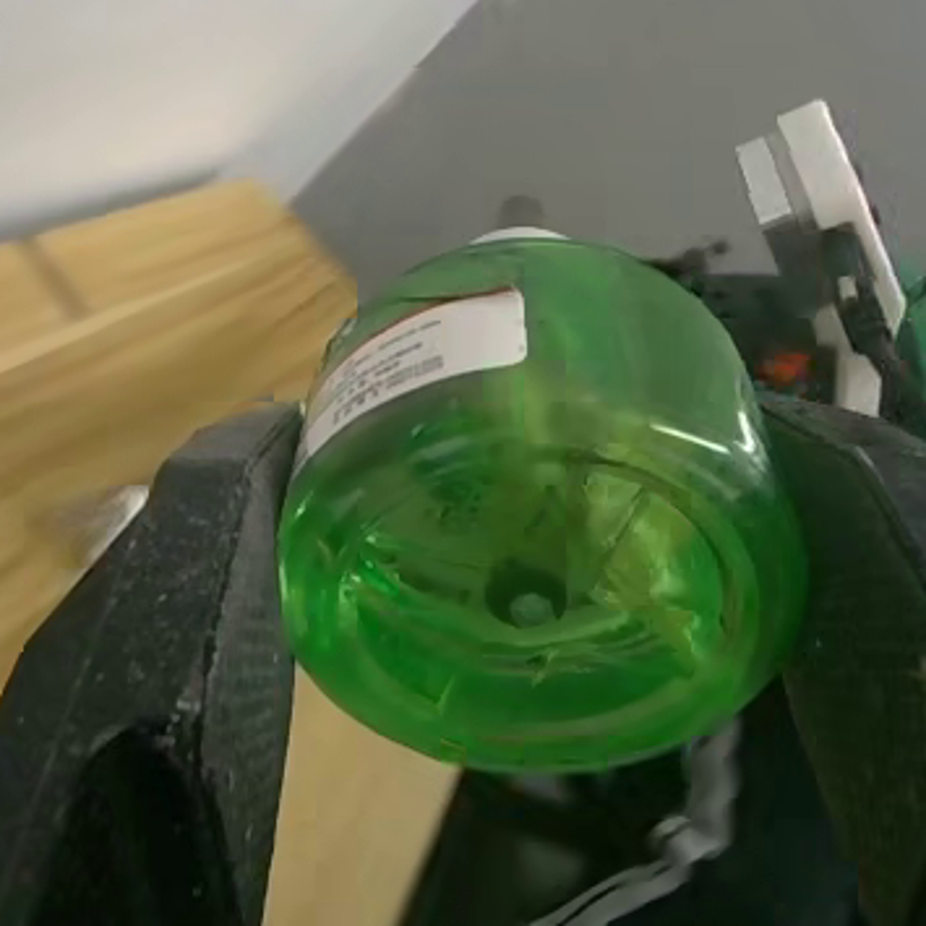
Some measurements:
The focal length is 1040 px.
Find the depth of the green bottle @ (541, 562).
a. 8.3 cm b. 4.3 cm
a. 8.3 cm
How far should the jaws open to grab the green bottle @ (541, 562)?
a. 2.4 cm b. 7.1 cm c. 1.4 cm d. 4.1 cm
d. 4.1 cm
